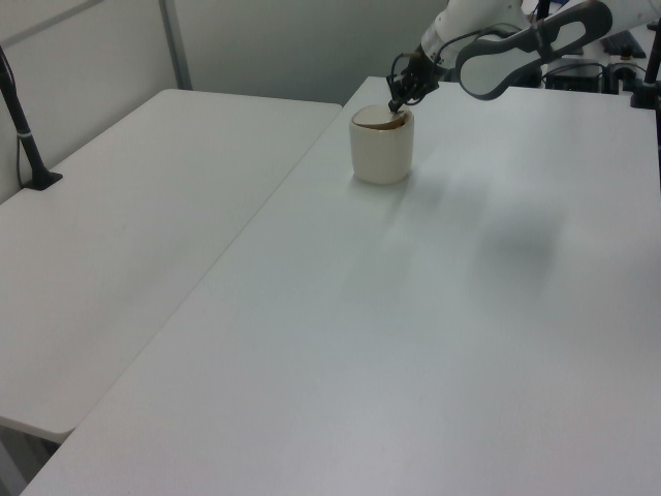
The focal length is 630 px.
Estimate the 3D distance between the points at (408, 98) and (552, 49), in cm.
38.4
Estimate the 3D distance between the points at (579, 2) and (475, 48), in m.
0.170
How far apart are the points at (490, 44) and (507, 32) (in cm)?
6.1
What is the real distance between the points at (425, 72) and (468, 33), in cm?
12.5
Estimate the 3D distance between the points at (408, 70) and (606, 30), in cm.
39.4
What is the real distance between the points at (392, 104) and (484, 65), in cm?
32.2
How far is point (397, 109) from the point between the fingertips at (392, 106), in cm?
1.3
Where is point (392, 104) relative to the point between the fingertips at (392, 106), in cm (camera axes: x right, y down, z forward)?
-0.2, 0.1, -2.3
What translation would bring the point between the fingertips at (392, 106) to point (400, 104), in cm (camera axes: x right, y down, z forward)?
1.3, 0.0, -2.1
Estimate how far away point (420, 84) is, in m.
1.270
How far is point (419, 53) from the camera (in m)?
1.195
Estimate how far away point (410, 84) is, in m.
1.256
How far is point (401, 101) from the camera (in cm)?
131.3
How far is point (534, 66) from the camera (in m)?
0.997
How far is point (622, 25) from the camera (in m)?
0.930
